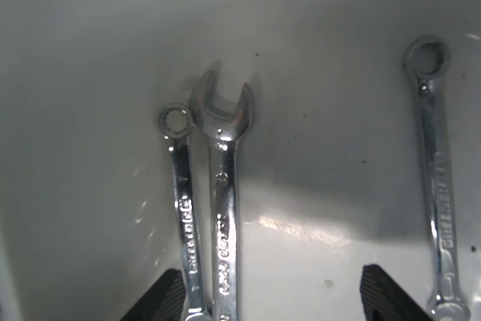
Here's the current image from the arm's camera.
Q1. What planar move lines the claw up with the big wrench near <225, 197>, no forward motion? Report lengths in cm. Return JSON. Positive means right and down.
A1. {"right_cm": -1.9, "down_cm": -1.3}

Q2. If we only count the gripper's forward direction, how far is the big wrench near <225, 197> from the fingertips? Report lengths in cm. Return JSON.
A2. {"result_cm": 2.7}

